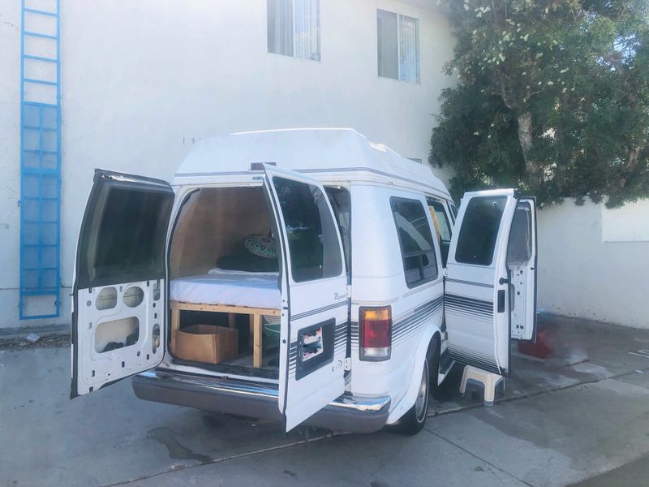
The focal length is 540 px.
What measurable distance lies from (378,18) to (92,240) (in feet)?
29.4

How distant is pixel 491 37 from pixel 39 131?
742 centimetres

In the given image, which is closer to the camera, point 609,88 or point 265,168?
point 265,168

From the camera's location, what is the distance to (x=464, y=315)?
202 inches

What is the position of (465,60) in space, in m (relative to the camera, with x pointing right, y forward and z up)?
(2.64, 10.09, 3.44)

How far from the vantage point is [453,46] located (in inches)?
444

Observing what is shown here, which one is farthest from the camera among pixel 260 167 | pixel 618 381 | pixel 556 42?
pixel 556 42

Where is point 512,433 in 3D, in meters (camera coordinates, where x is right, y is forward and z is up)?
(1.69, 4.83, -1.71)

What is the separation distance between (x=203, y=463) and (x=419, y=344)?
1.91 meters

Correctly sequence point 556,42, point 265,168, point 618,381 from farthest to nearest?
point 556,42 → point 618,381 → point 265,168

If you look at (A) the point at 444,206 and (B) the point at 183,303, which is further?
(A) the point at 444,206

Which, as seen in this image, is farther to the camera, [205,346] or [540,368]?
[540,368]

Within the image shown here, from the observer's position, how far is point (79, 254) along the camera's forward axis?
138 inches

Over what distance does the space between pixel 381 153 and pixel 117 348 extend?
244 centimetres

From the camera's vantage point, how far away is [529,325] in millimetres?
5777

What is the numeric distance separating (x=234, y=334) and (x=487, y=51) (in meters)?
7.43

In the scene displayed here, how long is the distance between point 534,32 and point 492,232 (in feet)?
18.0

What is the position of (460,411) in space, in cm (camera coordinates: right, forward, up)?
(134, 530, -165)

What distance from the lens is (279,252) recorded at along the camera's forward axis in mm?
3154

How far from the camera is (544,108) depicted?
9.38m

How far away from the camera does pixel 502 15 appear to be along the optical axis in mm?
9508

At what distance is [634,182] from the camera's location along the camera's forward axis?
9055mm

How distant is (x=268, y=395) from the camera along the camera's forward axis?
358 cm
